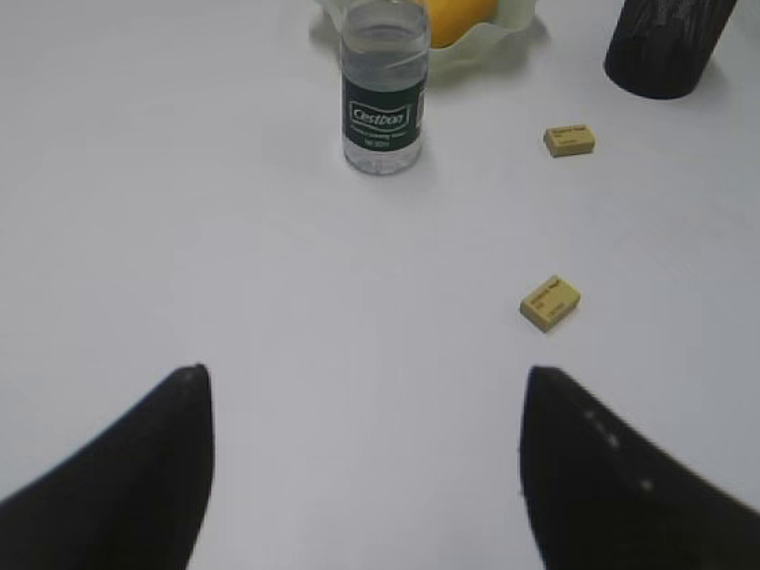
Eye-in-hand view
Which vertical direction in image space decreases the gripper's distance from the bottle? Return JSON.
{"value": "up"}
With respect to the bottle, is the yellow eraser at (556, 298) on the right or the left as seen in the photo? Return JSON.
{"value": "right"}
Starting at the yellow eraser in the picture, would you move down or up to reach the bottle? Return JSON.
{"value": "up"}
